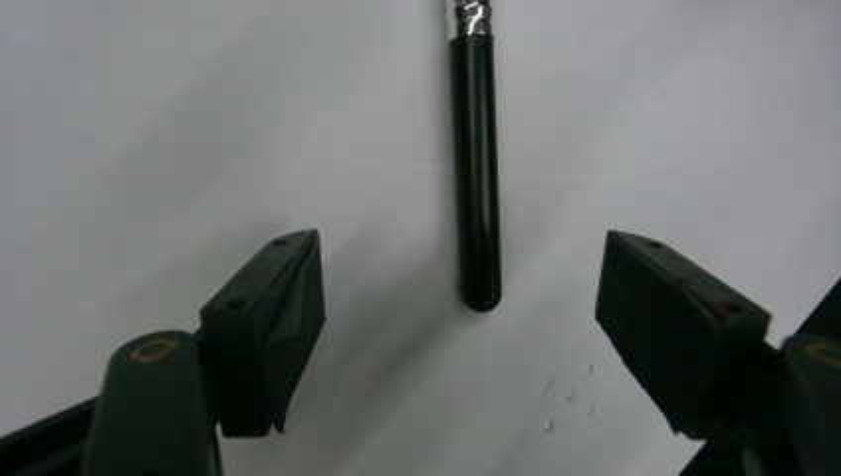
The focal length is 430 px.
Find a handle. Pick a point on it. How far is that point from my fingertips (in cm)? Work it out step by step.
Where the fingertips would meet: at (457, 266), depth ≈ 11.4 cm
Handle: at (473, 179), depth ≈ 11.6 cm
Forward = object depth − fingertip depth = 11.6 − 11.4 = 0.2 cm
Right of the fingertips ≈ 0.4 cm
Down from the fingertips ≈ -2.3 cm
Straight-line distance = √(forward² + right² + down²) = √(0.2² + 0.4² + (-2.3)²) = 2.3 cm
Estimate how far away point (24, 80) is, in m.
0.099
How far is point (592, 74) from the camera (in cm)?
13.0
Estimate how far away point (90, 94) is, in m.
0.102
